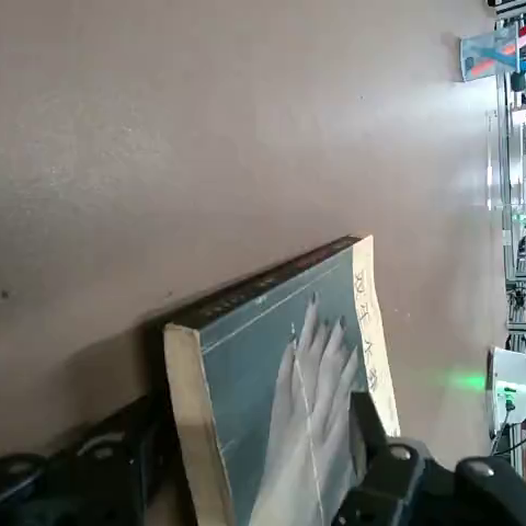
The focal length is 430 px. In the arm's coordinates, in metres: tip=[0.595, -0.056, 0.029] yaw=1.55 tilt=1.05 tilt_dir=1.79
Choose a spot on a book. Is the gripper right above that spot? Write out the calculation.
Book: pixel (269, 356)
Going straight down, the gripper lands at: (263, 406)
Gap right in the image ≈ 0.007 m
Gap up in the image ≈ 0.017 m
Image right, in the arm's axes = (cos(yaw), sin(yaw)) = (cos(1.55), sin(1.55)) = (0.021, 1.000)
Image up, in the arm's axes = (-sin(yaw), cos(yaw)) = (-1.000, 0.021)
Move = gap right · image right + gap up · image up = 0.007 · (0.021, 1.000) + 0.017 · (-1.000, 0.021) = (-0.017, 0.007) m
Target = tip + move = (0.595, -0.056) + (-0.017, 0.007) = (0.578, -0.049) m
Length of the move = √((-0.017)² + 0.007²) = 0.018 m
Lined up (within 0.02 m)? 0.018 < 0.02, so yes
